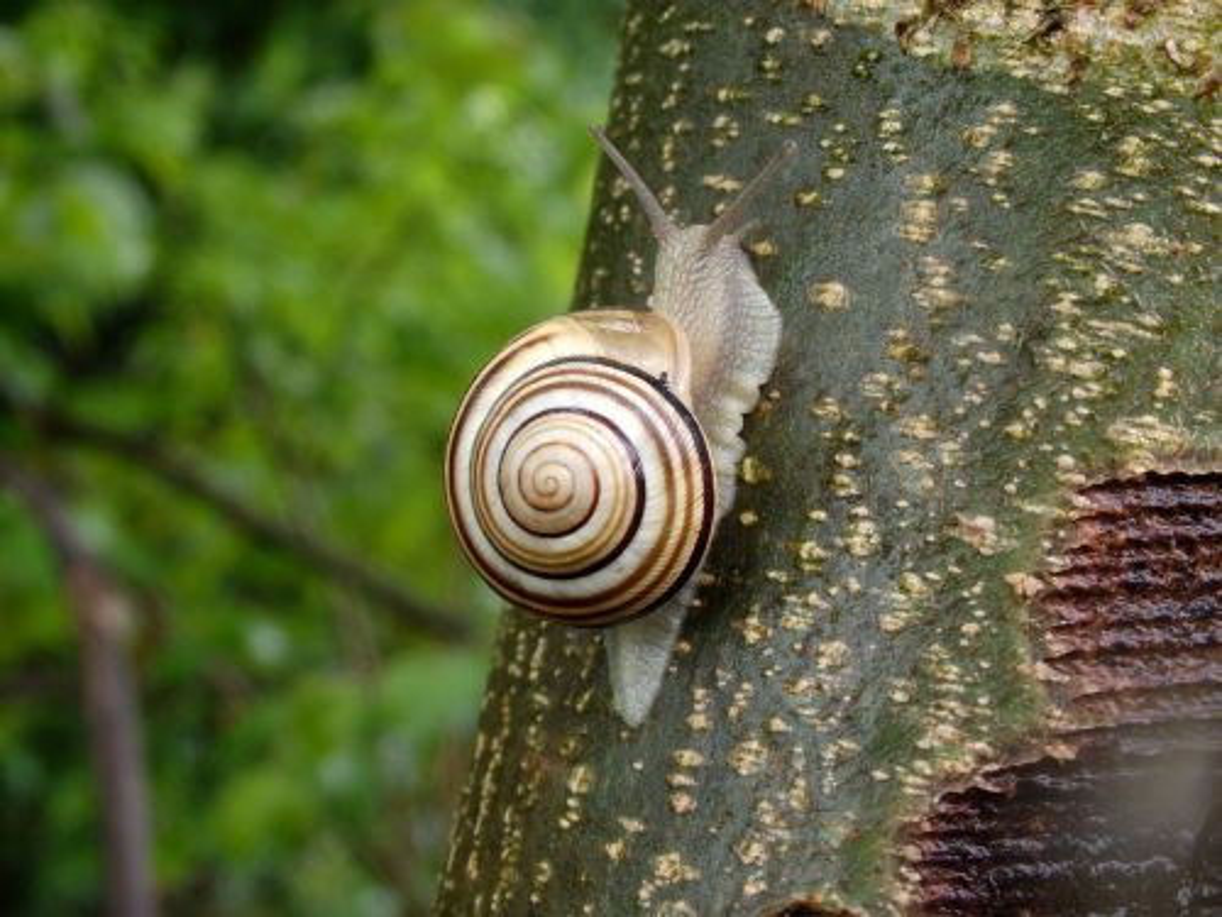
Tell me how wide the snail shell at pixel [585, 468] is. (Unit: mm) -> 22 millimeters
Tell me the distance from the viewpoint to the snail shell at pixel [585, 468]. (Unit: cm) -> 15.4 centimeters
